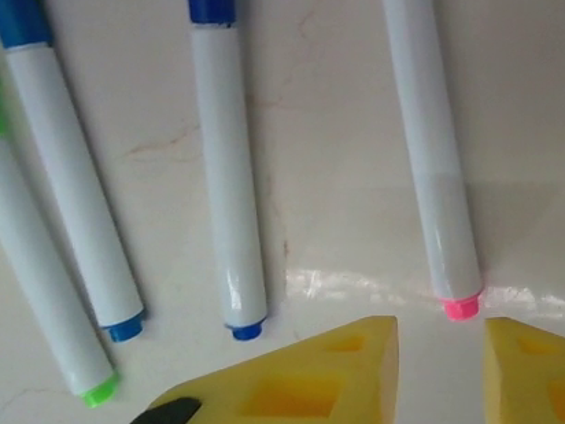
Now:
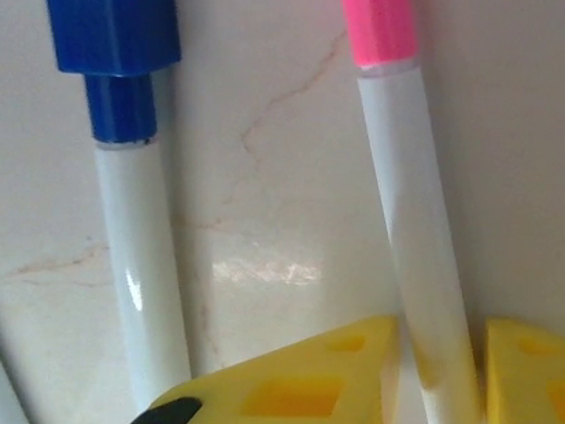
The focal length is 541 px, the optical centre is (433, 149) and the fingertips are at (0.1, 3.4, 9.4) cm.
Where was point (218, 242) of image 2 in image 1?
[280, 117]
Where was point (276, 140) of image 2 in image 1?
[323, 27]
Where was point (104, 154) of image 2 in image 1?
[198, 33]
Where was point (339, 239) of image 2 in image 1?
[372, 110]
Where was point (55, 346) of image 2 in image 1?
[156, 215]
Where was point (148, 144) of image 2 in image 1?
[230, 28]
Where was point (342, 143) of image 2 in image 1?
[371, 24]
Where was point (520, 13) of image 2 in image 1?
out of view
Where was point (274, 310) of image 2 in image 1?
[323, 177]
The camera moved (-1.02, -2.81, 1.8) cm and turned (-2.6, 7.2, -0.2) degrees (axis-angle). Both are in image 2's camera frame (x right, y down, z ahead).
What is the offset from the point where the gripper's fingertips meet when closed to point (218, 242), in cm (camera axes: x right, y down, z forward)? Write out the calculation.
In image 1: (280, 117)
Lens distortion: small
With the camera's turn undone = (280, 117) rotated by (2.6, -7.2, 0.2) degrees = (203, 90)
Parallax in y = 90 − 242 = -152 px
Pixels from centre = 90 − 149 = -59 px
Depth = (focal length × move down − pixels from centre × move ahead) ÷ parallax = (541 × (-2.81) − (-59) × 1.8) ÷ (-152) = (-1520.21 − (-106.2)) ÷ (-152) = -1414.01 ÷ (-152) = 9.3 cm
Right of the camera = (x − centre x) × depth ÷ focal length = (218 − 433) × 9.3 ÷ 541 = -3.7 cm
Down from the camera = (y − centre y) × depth ÷ focal length = (242 − 149) × 9.3 ÷ 541 = 1.6 cm
From the fingertips = (right, down, depth) − fingertips = (-3.7, 1.6, 9.3) − (0.1, 3.4, 9.4) = (-3.8, -1.8, -0.1) cm
Between the fingers? maybe
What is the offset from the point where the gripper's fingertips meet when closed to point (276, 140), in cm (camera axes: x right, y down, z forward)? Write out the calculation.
In image 1: (323, 27)
Lens distortion: small
With the camera's turn undone = (323, 27) rotated by (2.6, -7.2, 0.2) degrees = (249, -4)
Parallax in y = -4 − 140 = -144 px
Pixels from centre = -4 − 149 = -153 px
Depth = (focal length × move down − pixels from centre × move ahead) ÷ parallax = (541 × (-2.81) − (-153) × 1.8) ÷ (-144) = (-1520.21 − (-275.4)) ÷ (-144) = -1244.81 ÷ (-144) = 8.6 cm
Right of the camera = (x − centre x) × depth ÷ focal length = (276 − 433) × 8.6 ÷ 541 = -2.5 cm
Down from the camera = (y − centre y) × depth ÷ focal length = (140 − 149) × 8.6 ÷ 541 = -0.1 cm
From the fingertips = (right, down, depth) − fingertips = (-2.5, -0.1, 8.6) − (0.1, 3.4, 9.4) = (-2.6, -3.5, -0.8) cm
Between the fingers? no
